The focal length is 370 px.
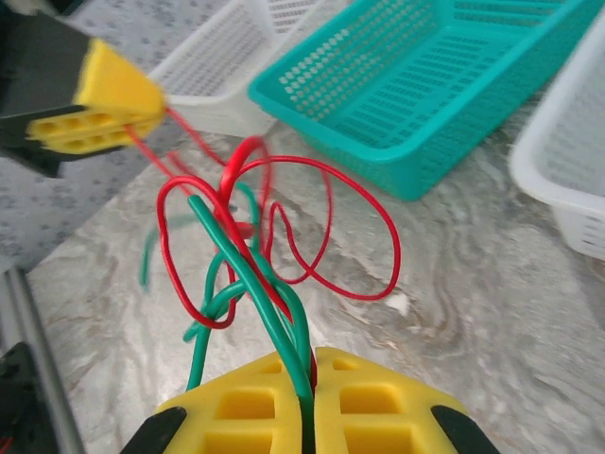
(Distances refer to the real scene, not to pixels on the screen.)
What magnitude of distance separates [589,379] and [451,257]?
12.6 cm

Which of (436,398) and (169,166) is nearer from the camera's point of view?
(436,398)

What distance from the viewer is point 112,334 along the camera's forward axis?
0.432m

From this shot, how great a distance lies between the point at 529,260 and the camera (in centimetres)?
29.6

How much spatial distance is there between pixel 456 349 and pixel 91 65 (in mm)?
293

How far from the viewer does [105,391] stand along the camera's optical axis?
0.386 meters

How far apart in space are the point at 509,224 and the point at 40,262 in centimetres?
73.9

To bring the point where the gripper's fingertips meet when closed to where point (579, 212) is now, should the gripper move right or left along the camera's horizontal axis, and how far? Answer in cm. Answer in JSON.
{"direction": "right", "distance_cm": 15.1}

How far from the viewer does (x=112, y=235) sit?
22.09 inches

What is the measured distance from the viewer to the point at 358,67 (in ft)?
1.646

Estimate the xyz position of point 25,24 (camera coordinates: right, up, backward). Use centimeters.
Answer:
(-13.0, 9.5, -17.1)

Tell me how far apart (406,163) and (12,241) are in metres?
0.660

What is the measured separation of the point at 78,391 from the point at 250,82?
1.327 ft

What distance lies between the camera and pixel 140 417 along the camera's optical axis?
34.9 cm

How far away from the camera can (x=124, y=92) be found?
0.582 ft

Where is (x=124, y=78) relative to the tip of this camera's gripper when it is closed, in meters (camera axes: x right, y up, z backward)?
(-0.088, 0.108, -0.084)

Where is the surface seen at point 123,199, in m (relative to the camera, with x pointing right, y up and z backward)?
(-0.302, 0.047, -0.615)

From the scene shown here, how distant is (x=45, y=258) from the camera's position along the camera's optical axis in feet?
1.964

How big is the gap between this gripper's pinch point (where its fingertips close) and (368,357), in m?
0.225

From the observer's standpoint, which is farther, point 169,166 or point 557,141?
point 169,166

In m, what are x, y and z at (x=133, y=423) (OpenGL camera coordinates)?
(-0.162, -0.187, -0.348)

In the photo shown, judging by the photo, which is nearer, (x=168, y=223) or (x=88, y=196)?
(x=168, y=223)

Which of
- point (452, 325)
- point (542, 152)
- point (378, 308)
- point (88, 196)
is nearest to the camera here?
point (542, 152)

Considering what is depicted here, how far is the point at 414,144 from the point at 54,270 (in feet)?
1.863

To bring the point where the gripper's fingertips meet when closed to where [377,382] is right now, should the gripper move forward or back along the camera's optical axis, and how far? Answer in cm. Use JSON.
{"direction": "back", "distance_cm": 2.2}

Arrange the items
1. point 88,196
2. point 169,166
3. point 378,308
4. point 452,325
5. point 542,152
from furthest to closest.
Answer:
point 88,196 → point 169,166 → point 378,308 → point 452,325 → point 542,152

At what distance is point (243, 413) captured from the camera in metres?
0.073
